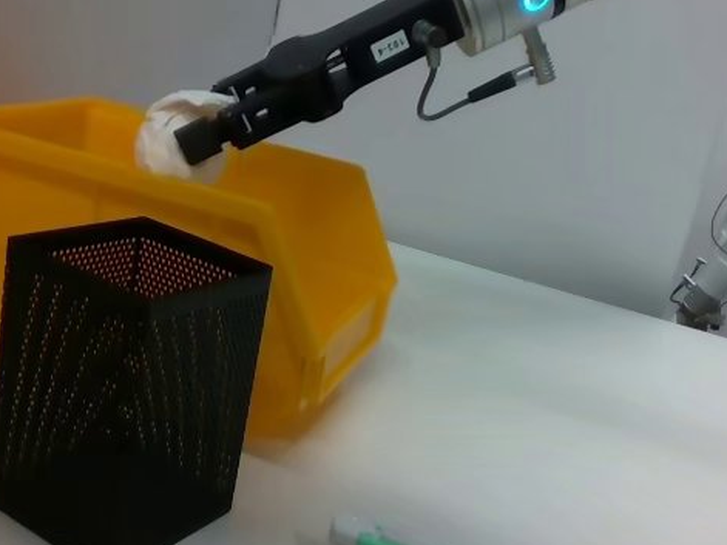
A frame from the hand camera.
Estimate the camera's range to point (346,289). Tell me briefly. 53.8 cm from the camera.
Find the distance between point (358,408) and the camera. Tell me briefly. Point (358,408) sits about 51.7 cm away.
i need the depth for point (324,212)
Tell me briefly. I'd say 53.8 cm.
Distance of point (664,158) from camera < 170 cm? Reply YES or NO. YES
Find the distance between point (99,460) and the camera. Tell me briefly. It's 32.8 cm away.
